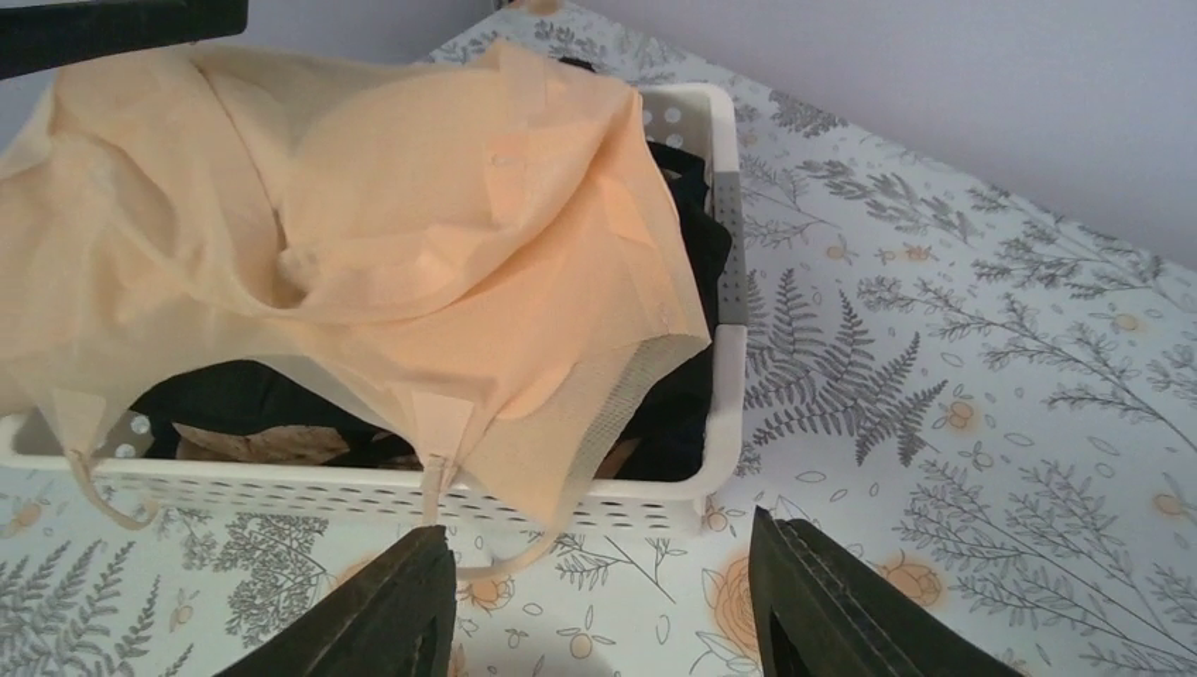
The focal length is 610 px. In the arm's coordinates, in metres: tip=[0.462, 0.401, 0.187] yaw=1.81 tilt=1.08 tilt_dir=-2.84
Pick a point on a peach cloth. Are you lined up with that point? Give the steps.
Peach cloth: at (371, 226)
Going straight down, the gripper lands: below the image
Offset right in the image ≈ -0.091 m
Offset up in the image ≈ 0.129 m
Image right, in the arm's axes = (cos(yaw), sin(yaw)) = (cos(1.81), sin(1.81)) = (-0.237, 0.972)
Image up, in the arm's axes = (-sin(yaw), cos(yaw)) = (-0.972, -0.237)
Move = offset right × image right + offset up × image up = -0.091 × (-0.237, 0.972) + 0.129 × (-0.972, -0.237) = (-0.104, -0.119) m
Target = tip + move = (0.462, 0.401) + (-0.104, -0.119) = (0.358, 0.282) m
Distance to move = √((-0.104)² + (-0.119)²) = 0.158 m
Lined up (within 0.02 m)? 0.158 ≥ 0.02, so no
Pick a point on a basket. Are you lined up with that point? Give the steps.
Basket: at (243, 480)
Going straight down, the gripper lands: below the image
Offset right in the image ≈ -0.148 m
Offset up in the image ≈ 0.060 m
Image right, in the arm's axes = (cos(yaw), sin(yaw)) = (cos(1.81), sin(1.81)) = (-0.237, 0.972)
Image up, in the arm's axes = (-sin(yaw), cos(yaw)) = (-0.972, -0.237)
Move = offset right × image right + offset up × image up = -0.148 × (-0.237, 0.972) + 0.060 × (-0.972, -0.237) = (-0.023, -0.158) m
Target = tip + move = (0.462, 0.401) + (-0.023, -0.158) = (0.439, 0.243) m
Distance to move = √((-0.023)² + (-0.158)²) = 0.160 m
Lined up (within 0.02 m)? 0.160 ≥ 0.02, so no
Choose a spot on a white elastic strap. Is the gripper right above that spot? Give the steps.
White elastic strap: at (81, 464)
Going straight down, the gripper lands: below the image
Offset right in the image ≈ -0.213 m
Offset up in the image ≈ 0.066 m
Image right, in the arm's axes = (cos(yaw), sin(yaw)) = (cos(1.81), sin(1.81)) = (-0.237, 0.972)
Image up, in the arm's axes = (-sin(yaw), cos(yaw)) = (-0.972, -0.237)
Move = offset right × image right + offset up × image up = -0.213 × (-0.237, 0.972) + 0.066 × (-0.972, -0.237) = (-0.014, -0.223) m
Target = tip + move = (0.462, 0.401) + (-0.014, -0.223) = (0.448, 0.178) m
Distance to move = √((-0.014)² + (-0.223)²) = 0.223 m
Lined up (within 0.02 m)? 0.223 ≥ 0.02, so no
